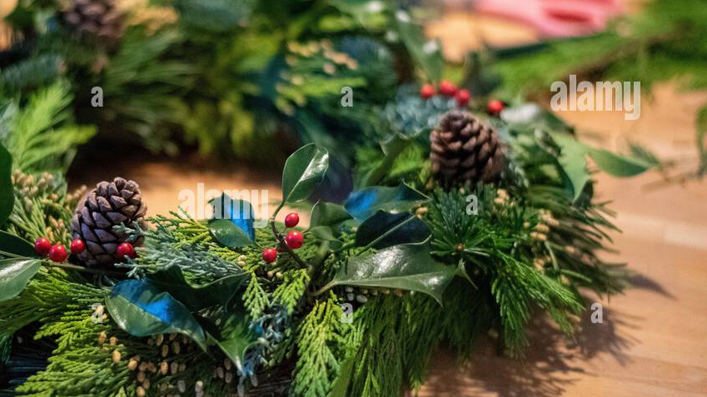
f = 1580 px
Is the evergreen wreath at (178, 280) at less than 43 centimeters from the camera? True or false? False.
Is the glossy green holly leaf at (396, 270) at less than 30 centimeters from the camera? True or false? False.
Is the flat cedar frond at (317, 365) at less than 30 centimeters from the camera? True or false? False.
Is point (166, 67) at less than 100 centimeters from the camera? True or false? True.
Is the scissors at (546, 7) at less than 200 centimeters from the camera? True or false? True.
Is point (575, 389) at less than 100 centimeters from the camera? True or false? True.
